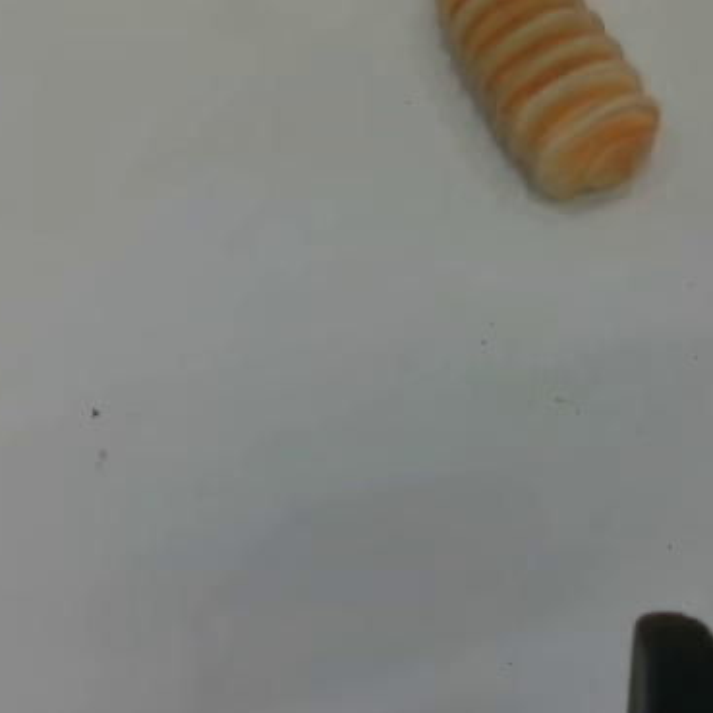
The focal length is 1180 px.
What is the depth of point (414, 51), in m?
0.577
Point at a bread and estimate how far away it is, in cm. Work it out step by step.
Location: (570, 111)
Endpoints: (482, 105), (601, 22)
Size in pixels = √((601 − 482)² + (105 − 22)²) = 145 px
Physical size ≈ 6.3 cm
Depth = focal length × physical size / size in pixels = 1180 × 6.3 / 145 = 51.3 cm
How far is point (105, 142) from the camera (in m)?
0.565
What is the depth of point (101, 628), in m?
0.454
